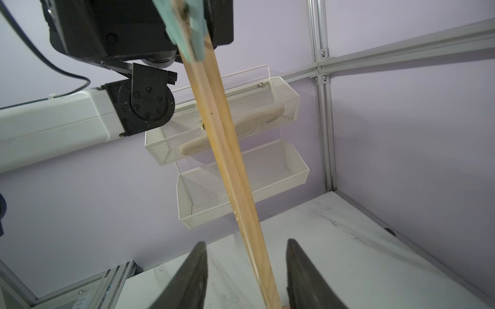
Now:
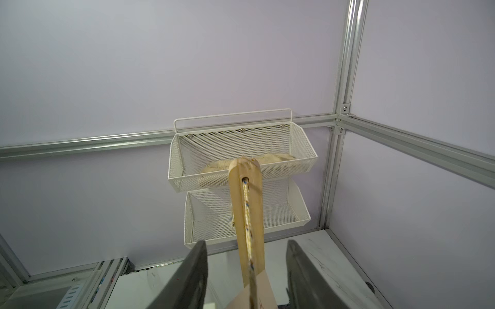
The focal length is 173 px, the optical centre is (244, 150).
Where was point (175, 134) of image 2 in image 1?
hidden
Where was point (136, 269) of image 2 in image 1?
[144, 270]
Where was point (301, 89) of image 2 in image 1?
[274, 44]
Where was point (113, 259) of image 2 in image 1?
[119, 266]
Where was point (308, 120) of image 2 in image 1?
[288, 74]
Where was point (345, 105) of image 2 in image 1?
[322, 50]
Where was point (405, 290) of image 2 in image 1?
[427, 220]
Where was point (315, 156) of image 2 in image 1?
[297, 96]
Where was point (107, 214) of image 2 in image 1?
[102, 216]
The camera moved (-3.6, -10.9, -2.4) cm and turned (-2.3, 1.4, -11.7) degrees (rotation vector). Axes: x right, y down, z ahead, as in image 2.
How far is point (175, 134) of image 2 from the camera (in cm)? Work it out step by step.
Same point in image 1: hidden, so can't triangulate
Depth by eye ≈ 43.8 cm
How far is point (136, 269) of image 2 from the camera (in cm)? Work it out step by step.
Same point in image 1: (144, 270)
Lens distortion: small, but non-square pixels can throw off triangulation
Depth by eye ≈ 60.8 cm
